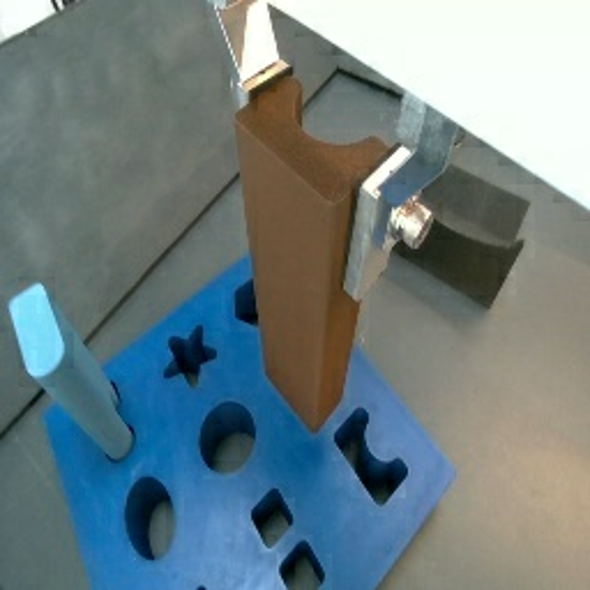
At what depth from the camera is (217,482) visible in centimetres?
25.9

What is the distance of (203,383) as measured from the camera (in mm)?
295

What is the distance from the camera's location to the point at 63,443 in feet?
0.902

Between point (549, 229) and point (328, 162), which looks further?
point (549, 229)

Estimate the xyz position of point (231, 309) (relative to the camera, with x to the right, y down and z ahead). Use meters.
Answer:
(-0.051, 0.008, 0.328)

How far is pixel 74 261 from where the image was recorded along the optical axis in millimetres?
367

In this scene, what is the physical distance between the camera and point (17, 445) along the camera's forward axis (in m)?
0.327

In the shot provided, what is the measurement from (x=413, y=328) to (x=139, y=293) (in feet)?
0.980

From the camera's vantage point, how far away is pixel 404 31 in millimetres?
74

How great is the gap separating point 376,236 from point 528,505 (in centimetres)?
28.3

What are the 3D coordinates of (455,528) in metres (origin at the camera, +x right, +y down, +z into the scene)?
(0.133, 0.138, 0.285)

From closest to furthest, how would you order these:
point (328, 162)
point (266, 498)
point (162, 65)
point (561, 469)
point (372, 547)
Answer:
point (328, 162), point (372, 547), point (266, 498), point (561, 469), point (162, 65)

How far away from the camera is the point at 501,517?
287 mm

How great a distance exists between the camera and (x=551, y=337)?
1.184ft

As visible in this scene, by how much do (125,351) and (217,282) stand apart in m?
0.093

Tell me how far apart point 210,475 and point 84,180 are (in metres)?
0.271

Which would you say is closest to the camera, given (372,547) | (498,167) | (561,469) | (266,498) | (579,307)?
(372,547)

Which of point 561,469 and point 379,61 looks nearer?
point 379,61

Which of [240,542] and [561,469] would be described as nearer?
[240,542]

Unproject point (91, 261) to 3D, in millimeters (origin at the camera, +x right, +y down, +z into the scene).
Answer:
(-207, -28, 377)

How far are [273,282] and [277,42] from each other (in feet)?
1.483

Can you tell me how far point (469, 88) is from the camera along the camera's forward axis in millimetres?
68

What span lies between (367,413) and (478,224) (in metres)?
0.255
